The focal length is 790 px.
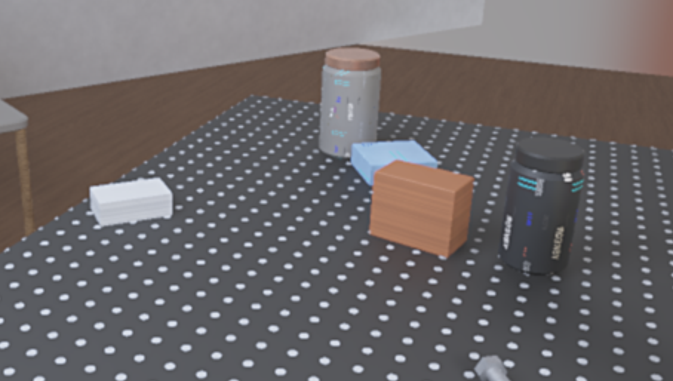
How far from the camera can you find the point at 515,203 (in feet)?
2.390

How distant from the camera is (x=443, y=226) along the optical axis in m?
0.757

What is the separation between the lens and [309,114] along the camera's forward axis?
1.174 meters

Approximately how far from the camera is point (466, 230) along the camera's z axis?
79.5 centimetres

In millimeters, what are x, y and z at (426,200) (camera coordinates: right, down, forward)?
(85, 10, 758)

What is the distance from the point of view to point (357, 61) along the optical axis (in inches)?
37.51

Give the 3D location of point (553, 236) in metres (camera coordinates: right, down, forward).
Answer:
(0.193, 0.041, 0.723)

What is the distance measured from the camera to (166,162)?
37.92 inches

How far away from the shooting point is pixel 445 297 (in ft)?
2.289

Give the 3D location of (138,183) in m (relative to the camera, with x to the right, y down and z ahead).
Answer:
(-0.212, -0.008, 0.833)

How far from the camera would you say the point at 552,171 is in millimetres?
702

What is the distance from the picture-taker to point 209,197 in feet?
2.851
